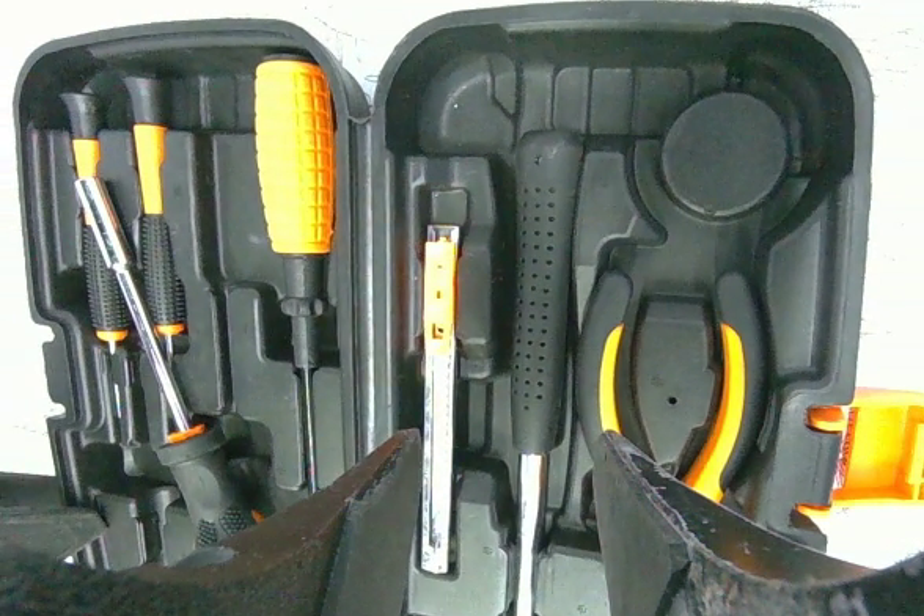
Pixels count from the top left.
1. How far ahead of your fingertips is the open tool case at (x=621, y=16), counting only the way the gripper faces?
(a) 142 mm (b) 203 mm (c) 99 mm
(c) 99 mm
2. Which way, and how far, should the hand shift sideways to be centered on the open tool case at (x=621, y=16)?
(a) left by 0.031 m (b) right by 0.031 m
(b) right by 0.031 m
